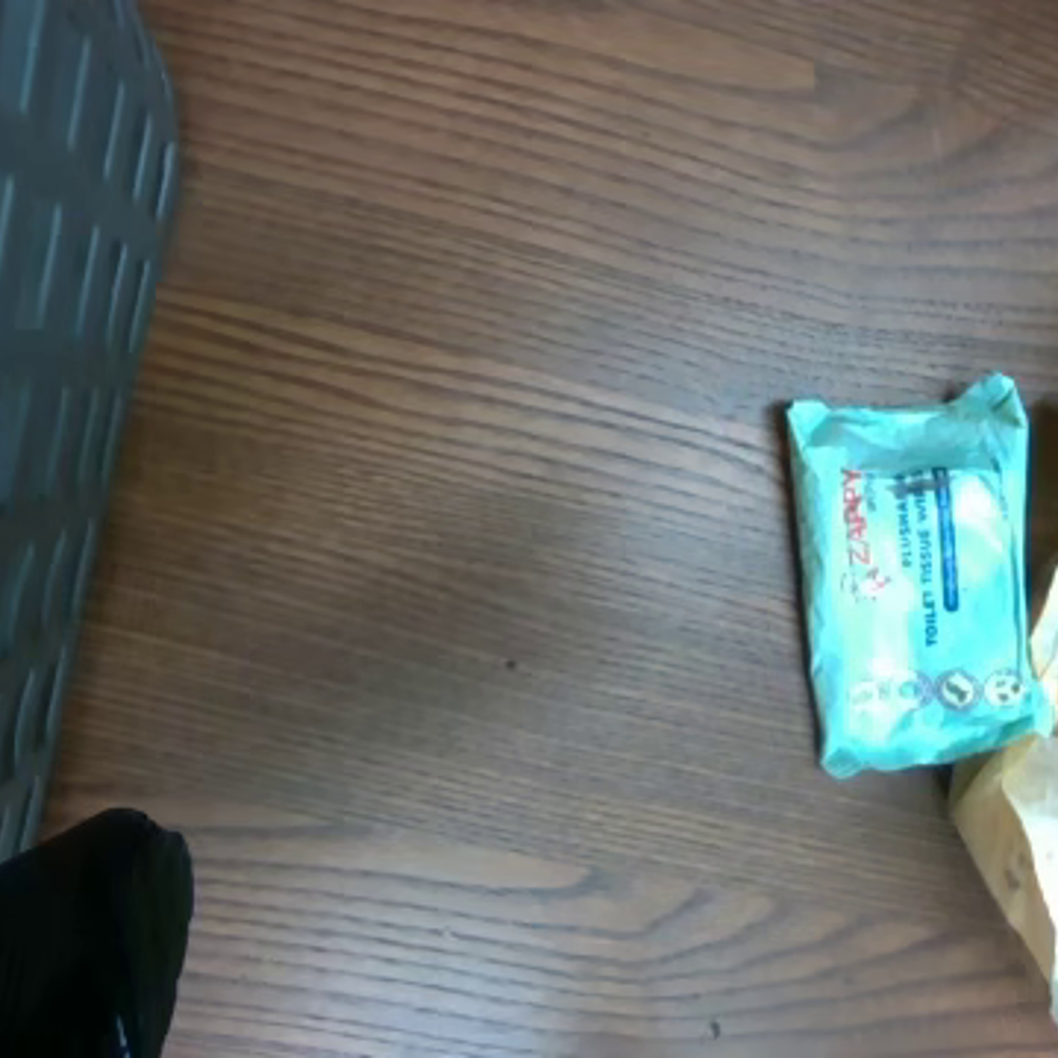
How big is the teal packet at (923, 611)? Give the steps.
Physical size: about 11.9 cm
Endpoints: (906, 408), (937, 763)
Size in pixels = sqrt((937 - 906)^2 + (763 - 408)^2) = 356 px
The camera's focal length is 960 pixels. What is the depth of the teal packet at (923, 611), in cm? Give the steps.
Distance from the camera = focal length * physical size / size in pixels = 960 * 11.9 / 356 = 32.1 cm
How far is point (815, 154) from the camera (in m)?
0.319
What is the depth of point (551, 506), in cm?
32.0
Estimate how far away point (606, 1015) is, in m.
0.338
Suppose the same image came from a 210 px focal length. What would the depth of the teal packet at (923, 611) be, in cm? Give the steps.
Distance from the camera = focal length * physical size / size in pixels = 210 * 11.9 / 356 = 7.0 cm
